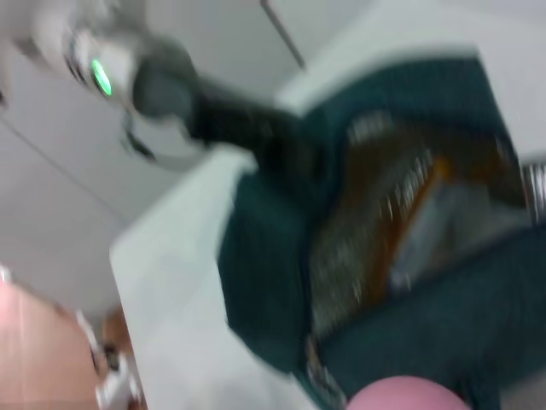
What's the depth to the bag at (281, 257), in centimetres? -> approx. 32.6 centimetres
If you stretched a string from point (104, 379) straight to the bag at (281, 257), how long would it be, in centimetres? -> approx. 150.3 centimetres
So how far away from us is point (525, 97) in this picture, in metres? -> approx. 0.518 metres
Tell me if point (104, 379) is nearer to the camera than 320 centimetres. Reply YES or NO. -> YES
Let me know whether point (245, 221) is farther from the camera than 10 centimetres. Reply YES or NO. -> YES
